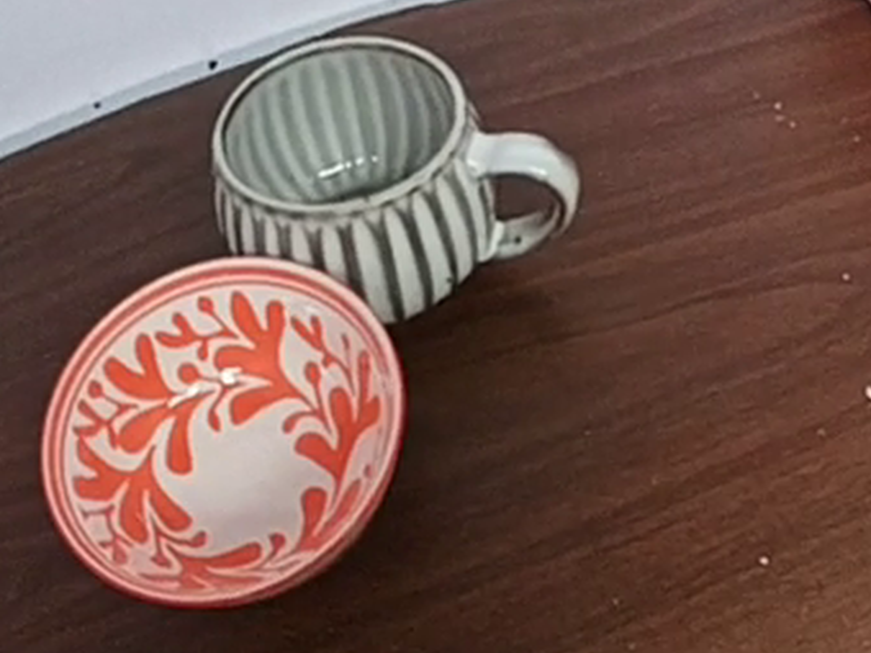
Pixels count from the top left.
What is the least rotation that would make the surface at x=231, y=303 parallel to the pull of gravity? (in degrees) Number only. 23
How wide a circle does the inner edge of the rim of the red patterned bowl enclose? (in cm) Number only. 10.6
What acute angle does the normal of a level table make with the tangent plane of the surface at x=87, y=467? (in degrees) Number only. 22
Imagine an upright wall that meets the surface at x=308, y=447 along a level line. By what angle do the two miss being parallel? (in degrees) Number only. 74
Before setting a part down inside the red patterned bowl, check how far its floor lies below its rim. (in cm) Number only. 4.5
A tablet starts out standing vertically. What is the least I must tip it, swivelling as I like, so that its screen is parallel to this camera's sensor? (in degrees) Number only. 56
